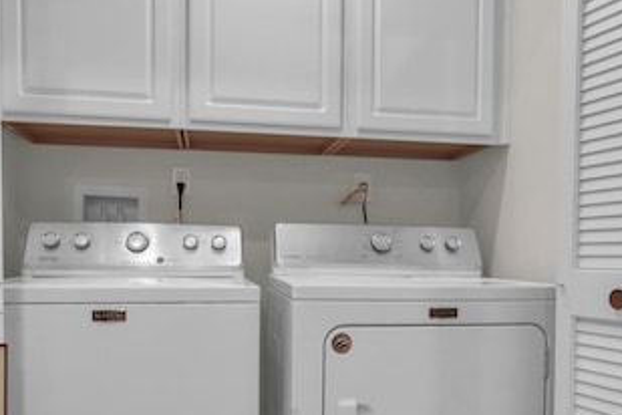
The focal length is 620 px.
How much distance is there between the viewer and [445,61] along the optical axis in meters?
2.11

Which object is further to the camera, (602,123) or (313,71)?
(313,71)

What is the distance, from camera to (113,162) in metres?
2.28

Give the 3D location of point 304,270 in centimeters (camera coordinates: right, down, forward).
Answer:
(-2, 22, 203)

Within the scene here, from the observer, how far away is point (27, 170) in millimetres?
2237

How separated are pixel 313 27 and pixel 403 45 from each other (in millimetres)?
304

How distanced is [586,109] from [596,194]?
21cm

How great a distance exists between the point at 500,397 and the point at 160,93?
4.36 feet

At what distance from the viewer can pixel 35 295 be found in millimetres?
1389

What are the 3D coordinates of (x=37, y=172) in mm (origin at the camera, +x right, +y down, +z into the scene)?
(-974, -116, 2242)

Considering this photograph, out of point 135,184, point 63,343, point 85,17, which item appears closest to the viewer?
point 63,343

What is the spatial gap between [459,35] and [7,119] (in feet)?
4.73

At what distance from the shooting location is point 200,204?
2323 mm

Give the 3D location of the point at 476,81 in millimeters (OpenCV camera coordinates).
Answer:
(555, -412, 2120)

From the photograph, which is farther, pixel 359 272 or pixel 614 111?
pixel 359 272

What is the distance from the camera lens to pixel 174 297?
145 centimetres

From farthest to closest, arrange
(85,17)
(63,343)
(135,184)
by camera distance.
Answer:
(135,184)
(85,17)
(63,343)

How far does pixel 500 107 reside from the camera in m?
2.12

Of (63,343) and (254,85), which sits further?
(254,85)

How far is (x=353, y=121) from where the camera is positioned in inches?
80.6

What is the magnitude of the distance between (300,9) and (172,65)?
0.44 m

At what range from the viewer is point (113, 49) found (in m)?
1.92

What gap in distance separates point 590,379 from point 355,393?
22.3 inches
